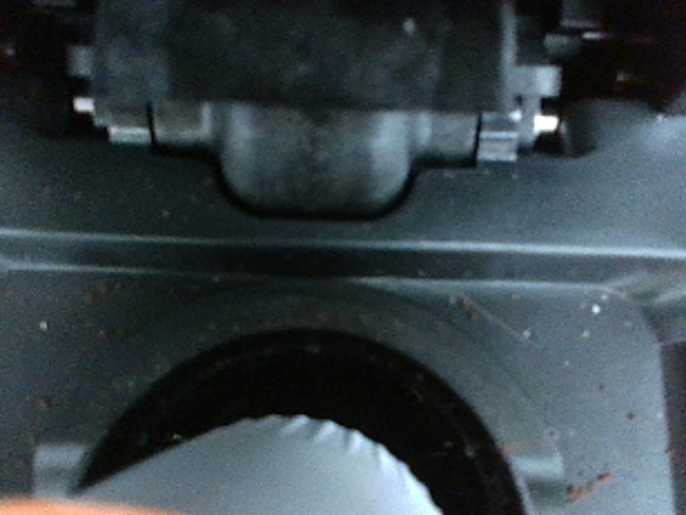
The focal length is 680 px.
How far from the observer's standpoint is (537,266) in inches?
3.23

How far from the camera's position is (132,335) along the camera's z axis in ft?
0.273

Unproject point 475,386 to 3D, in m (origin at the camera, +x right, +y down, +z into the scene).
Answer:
(0.015, 0.014, 0.076)

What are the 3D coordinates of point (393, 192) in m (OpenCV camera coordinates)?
(0.006, -0.008, 0.080)

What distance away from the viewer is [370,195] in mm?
79

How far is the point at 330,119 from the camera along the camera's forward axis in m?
0.073

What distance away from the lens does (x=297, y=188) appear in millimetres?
78

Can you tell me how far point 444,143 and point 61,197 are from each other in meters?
0.044

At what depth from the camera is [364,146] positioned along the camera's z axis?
0.076 metres

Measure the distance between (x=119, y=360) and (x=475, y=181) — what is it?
45 mm

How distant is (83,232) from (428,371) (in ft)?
0.137

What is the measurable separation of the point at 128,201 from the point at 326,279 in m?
0.024

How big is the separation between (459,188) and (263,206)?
23 millimetres

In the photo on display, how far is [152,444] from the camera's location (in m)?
0.081

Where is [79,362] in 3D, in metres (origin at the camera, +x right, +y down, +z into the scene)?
(-0.031, 0.012, 0.082)

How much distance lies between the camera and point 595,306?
86mm

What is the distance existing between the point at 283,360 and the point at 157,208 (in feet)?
0.077

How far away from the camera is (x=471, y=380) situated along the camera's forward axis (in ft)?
0.250
